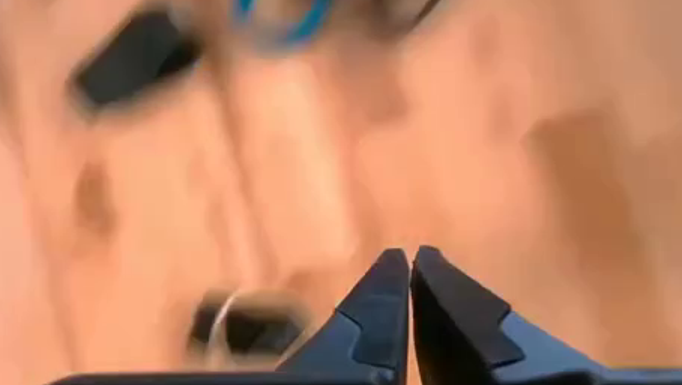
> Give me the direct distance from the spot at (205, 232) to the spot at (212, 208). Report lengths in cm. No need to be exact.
1 cm or so.
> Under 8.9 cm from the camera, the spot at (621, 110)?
No
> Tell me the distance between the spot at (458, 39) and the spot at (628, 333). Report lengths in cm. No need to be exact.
Approximately 15 cm.
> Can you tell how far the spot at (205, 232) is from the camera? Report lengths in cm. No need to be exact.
Its depth is about 22 cm.
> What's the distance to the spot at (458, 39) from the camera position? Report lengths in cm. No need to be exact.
It's 22 cm away.
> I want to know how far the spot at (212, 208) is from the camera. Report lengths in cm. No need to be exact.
Around 22 cm.
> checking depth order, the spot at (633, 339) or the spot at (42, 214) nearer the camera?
I'd say the spot at (633, 339).
